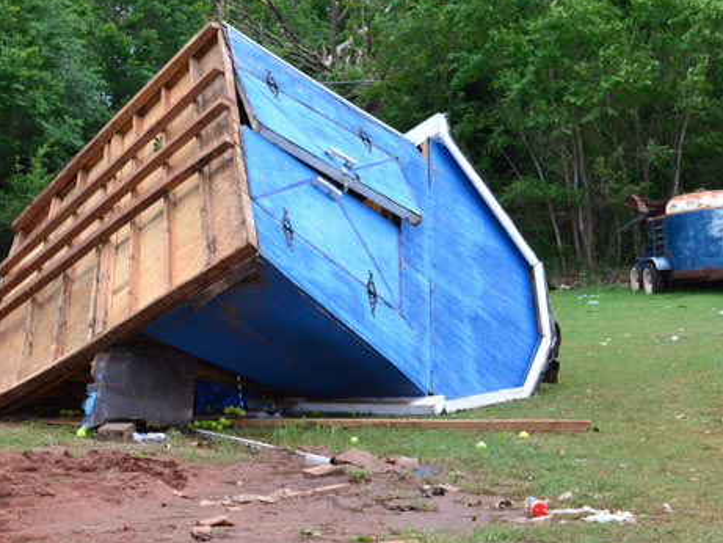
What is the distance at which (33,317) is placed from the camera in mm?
10306

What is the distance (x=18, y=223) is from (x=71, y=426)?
4.11 metres

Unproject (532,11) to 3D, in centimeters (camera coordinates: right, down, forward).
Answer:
(438, -666, 3107)

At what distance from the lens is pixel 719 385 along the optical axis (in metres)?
11.8

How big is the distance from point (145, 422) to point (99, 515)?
299 centimetres

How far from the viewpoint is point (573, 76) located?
2900 cm

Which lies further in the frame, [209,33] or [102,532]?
[209,33]

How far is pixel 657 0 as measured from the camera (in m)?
28.7

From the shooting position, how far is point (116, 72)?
3538cm

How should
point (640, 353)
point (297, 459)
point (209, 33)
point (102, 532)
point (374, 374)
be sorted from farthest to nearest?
point (640, 353)
point (209, 33)
point (374, 374)
point (297, 459)
point (102, 532)

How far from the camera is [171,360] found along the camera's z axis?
960cm

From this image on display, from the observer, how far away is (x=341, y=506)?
6.71 m

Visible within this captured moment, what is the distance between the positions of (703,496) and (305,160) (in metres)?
4.64

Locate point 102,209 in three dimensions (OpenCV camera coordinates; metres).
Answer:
(-2.31, -0.55, 10.52)

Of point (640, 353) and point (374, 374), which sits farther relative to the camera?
point (640, 353)

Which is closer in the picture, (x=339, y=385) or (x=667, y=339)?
(x=339, y=385)

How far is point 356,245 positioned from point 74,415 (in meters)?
2.84

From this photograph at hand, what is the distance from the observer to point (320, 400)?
1032 cm

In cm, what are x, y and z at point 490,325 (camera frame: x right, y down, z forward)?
(124, 52, 1153)

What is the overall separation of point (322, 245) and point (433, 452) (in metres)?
1.93

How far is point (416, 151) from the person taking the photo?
39.0 feet

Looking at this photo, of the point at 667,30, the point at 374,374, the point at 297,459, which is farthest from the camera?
the point at 667,30

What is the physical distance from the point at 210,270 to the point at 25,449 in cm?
179
